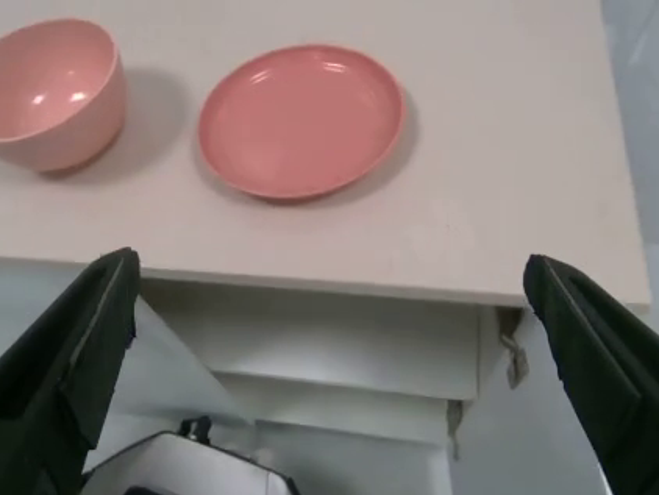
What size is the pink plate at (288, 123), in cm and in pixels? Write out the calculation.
Physical size: about 17.4 cm
Edge pixels: (197, 133), (405, 112)
Size in pixels = sqrt((405 - 197)^2 + (133 - 112)^2) = 209 px
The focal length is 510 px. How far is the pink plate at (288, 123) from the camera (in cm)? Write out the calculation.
Depth = focal length * physical size / size in pixels = 510 * 17.4 / 209 = 42.5 cm
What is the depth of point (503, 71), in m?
0.43
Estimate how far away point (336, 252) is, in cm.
37.3
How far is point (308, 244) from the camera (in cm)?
37.8
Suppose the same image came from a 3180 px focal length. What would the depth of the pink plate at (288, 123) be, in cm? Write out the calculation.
Depth = focal length * physical size / size in pixels = 3180 * 17.4 / 209 = 264.7 cm
